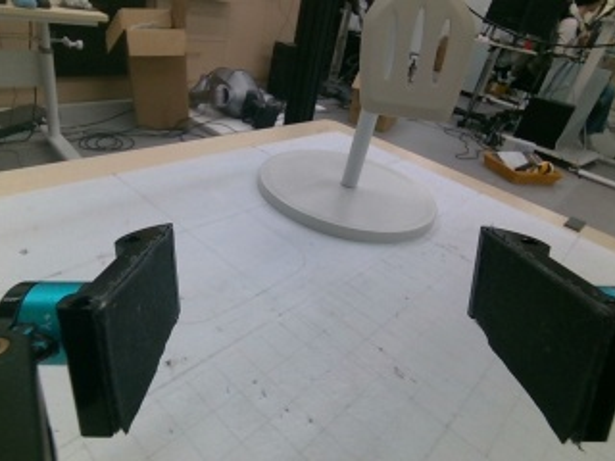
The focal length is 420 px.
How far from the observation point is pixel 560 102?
10.147ft

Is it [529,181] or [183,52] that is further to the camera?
[529,181]

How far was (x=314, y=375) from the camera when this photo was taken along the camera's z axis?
26.0 centimetres

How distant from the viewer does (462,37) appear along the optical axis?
36.6 centimetres

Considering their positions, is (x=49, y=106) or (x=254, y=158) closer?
(x=254, y=158)

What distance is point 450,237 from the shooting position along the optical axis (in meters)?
0.457

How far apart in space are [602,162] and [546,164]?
1232mm

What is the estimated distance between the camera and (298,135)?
674 mm

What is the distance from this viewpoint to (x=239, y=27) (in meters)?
3.074

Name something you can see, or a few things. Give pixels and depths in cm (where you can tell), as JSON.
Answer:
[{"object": "spatula", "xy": [410, 58]}, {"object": "stand", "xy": [346, 194], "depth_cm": 47.0}]

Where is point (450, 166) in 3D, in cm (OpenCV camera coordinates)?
(92.7, -41.9, 276.8)

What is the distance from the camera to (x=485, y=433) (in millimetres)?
251

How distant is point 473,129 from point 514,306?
3958 millimetres

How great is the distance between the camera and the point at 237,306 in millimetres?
299

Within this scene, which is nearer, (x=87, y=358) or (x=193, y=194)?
(x=87, y=358)

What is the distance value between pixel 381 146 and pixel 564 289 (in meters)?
0.698

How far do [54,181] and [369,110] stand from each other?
0.322 meters

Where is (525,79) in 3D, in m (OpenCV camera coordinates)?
(1.992, -1.383, 3.915)
